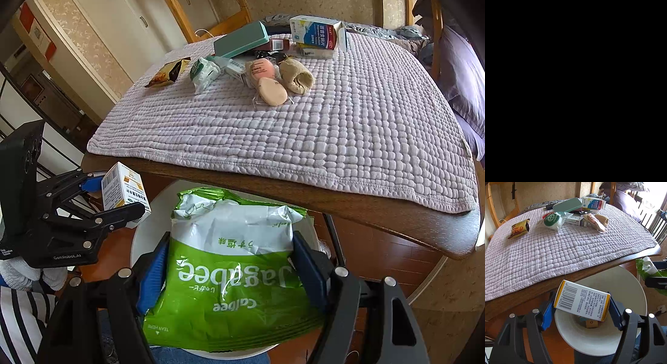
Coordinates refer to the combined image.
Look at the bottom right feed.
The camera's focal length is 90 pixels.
The brown snack wrapper at (x=519, y=229) lies at roughly 18.3 cm from the camera.
Between the wooden desk at (x=610, y=264) and the surface at (x=622, y=271), the one that comes first in depth is the wooden desk at (x=610, y=264).
The depth at the green-and-white packet at (x=553, y=221) is 18.7 cm.
From the lens, the small medicine box at (x=582, y=297) is about 9.1 cm away.
The blue-and-white box at (x=594, y=204) and the brown snack wrapper at (x=519, y=229) sit about 28.1 cm from each other.
In camera coordinates, the blue-and-white box at (x=594, y=204) has a depth of 25.4 cm.
The 3D distance between the green case at (x=566, y=205) and the green-and-white packet at (x=553, y=221) comes to 8.3 cm.
